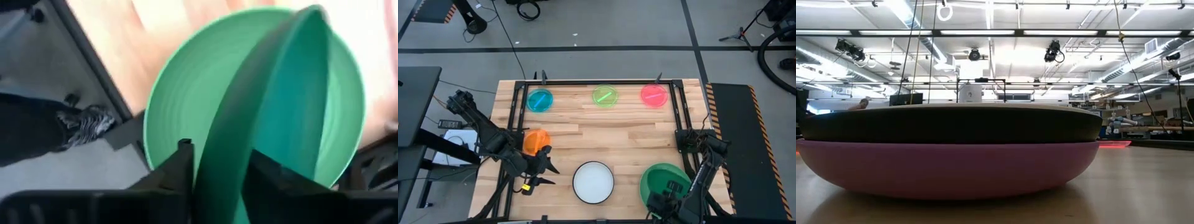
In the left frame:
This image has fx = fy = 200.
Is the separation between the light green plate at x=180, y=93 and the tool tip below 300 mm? yes
